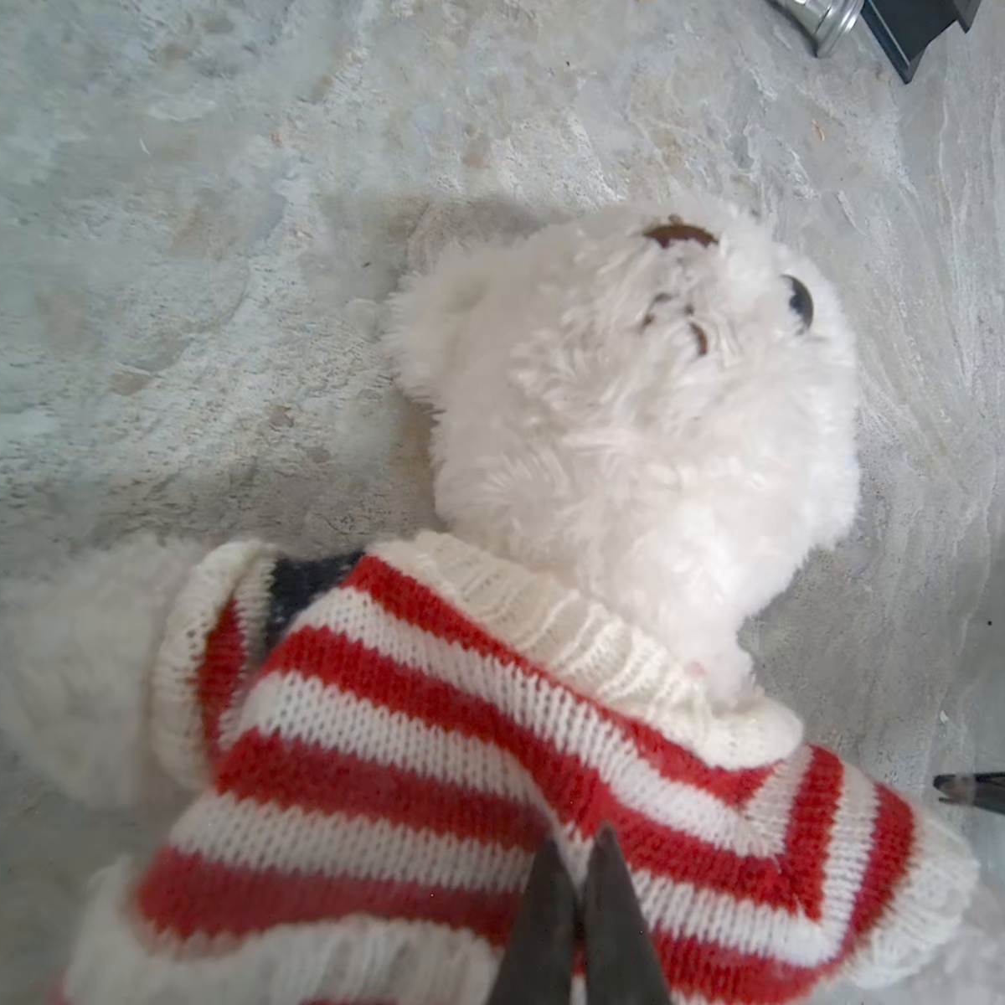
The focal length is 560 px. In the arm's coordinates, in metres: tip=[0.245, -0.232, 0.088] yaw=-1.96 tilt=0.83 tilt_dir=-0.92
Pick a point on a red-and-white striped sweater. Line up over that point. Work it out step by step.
Red-and-white striped sweater: at (462, 723)
Going straight down, the gripper lands at: (434, 780)
Gap right in the image ≈ -0.017 m (measured in the arm's xy plane; from this camera angle, the point appears right of the landing spot)
Gap up in the image ≈ 0.021 m
Image right, in the arm's axes = (cos(yaw), sin(yaw)) = (cos(-1.96), sin(-1.96)) = (-0.379, -0.925)
Image up, in the arm's axes = (-sin(yaw), cos(yaw)) = (0.925, -0.379)
Move = gap right × image right + gap up × image up = -0.017 × (-0.379, -0.925) + 0.021 × (0.925, -0.379) = (0.026, 0.008) m
Target = tip + move = (0.245, -0.232) + (0.026, 0.008) = (0.271, -0.224) m
Distance to move = √(0.026² + 0.008²) = 0.027 m
Already lined up (within 0.02 m)? 0.027 ≥ 0.02, so no
